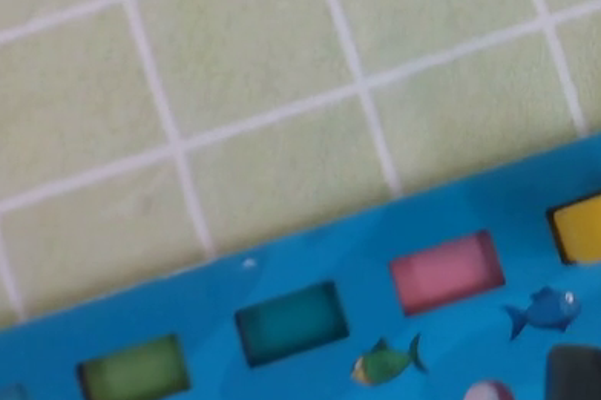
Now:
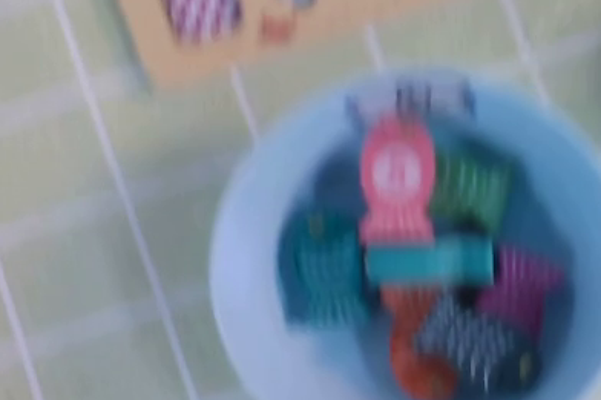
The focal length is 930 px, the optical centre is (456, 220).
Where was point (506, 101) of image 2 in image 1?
out of view
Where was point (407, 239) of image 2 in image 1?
out of view
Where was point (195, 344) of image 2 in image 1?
out of view
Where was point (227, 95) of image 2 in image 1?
out of view
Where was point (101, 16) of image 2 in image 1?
out of view
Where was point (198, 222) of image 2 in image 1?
out of view
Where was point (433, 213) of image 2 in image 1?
out of view
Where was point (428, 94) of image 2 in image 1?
out of view
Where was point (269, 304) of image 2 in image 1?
out of view
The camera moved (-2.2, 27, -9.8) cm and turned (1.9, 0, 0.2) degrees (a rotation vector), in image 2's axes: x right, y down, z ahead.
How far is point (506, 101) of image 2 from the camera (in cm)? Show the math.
In image 1: out of view, so can't triangulate
Depth ≈ 26.8 cm
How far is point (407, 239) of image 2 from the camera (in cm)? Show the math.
In image 1: out of view, so can't triangulate
Depth ≈ 28.1 cm
